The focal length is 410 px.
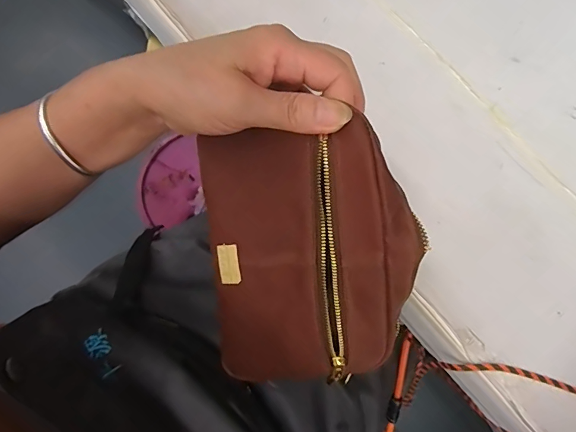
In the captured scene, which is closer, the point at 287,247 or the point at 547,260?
the point at 287,247

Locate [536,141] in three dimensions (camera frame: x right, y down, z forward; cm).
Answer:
(20.9, -6.3, 34.2)

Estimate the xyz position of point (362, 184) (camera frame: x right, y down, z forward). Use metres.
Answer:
(0.042, -0.018, 0.229)

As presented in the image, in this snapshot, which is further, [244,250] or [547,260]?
[547,260]

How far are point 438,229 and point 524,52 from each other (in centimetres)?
18.0

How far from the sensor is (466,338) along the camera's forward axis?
1.016 feet

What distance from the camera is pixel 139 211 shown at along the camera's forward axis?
0.867m

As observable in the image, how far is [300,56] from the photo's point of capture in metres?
0.221

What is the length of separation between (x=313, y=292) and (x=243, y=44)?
0.148 meters

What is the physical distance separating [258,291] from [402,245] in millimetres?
95

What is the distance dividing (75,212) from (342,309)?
0.728m

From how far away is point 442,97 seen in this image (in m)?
0.346

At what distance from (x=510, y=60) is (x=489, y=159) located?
3.66 inches

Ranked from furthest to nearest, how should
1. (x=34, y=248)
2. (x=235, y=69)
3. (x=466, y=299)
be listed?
(x=34, y=248) → (x=466, y=299) → (x=235, y=69)

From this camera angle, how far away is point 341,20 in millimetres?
361

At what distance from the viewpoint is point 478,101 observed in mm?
348

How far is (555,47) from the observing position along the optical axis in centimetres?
36.3

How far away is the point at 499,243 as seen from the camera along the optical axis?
1.066 ft

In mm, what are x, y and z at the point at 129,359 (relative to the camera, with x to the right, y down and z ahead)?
(-112, 101, 287)

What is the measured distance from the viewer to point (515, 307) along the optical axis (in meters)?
0.317

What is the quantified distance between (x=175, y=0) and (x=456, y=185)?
288 millimetres

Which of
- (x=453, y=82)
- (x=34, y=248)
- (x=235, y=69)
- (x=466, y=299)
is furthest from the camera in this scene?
(x=34, y=248)

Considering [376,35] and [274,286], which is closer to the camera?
[274,286]
